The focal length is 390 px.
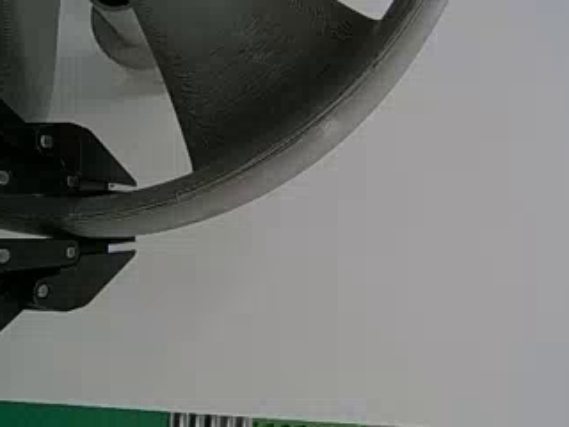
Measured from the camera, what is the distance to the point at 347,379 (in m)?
0.320

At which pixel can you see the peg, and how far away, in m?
(123, 41), 0.245 m

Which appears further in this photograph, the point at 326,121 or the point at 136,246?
the point at 136,246

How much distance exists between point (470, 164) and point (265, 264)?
0.634 feet

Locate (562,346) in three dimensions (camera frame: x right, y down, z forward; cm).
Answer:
(23.9, 11.4, 32.2)

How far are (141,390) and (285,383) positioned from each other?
12.0 cm

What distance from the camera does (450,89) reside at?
0.325m

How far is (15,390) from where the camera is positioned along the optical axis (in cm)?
31.7

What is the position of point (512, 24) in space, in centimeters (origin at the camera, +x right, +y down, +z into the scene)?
(19.7, -16.4, 32.7)

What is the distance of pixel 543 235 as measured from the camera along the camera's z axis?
1.062 ft

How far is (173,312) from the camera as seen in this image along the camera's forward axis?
0.320m

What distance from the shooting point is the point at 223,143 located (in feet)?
0.450

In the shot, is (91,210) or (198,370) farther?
(198,370)

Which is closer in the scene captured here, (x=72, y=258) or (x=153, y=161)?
(x=72, y=258)

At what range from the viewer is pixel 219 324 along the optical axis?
0.320 m

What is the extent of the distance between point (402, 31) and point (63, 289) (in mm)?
129

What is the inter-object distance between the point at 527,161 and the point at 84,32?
1.284 feet

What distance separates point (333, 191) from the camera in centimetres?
32.3
